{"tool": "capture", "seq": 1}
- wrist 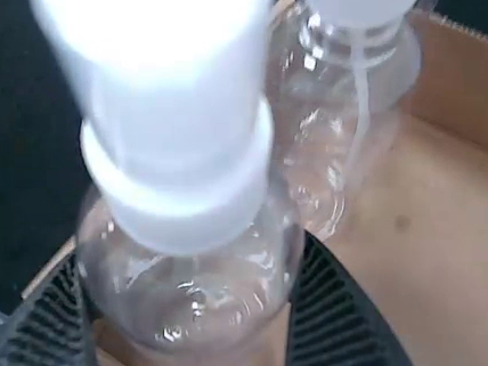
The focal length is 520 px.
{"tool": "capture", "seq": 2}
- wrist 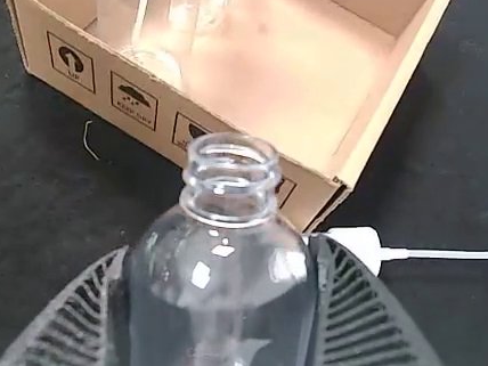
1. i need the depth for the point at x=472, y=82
30.5 centimeters.
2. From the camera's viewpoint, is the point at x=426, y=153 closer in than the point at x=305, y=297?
Nope.
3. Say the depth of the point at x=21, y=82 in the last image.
23.9 centimeters.
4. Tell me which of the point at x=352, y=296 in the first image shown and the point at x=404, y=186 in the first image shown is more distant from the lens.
The point at x=404, y=186 in the first image shown.
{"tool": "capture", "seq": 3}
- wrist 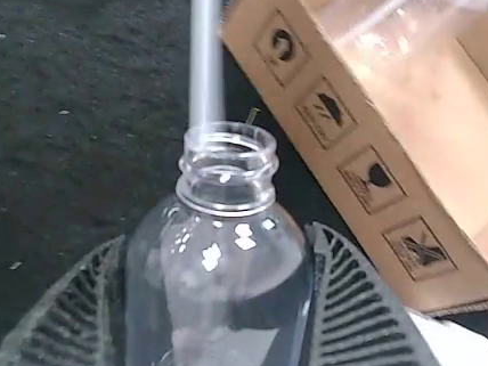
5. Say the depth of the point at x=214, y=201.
10.9 centimeters.
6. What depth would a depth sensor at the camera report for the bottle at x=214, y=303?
10.8 centimeters.
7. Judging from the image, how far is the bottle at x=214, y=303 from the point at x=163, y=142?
10.8 centimeters.
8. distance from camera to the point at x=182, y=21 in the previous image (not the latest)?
27.4 centimeters.
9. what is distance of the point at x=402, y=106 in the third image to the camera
26.9 centimeters.
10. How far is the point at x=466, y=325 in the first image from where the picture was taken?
18.4 centimeters.
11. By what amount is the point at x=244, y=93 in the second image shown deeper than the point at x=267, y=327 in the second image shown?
15.5 centimeters.
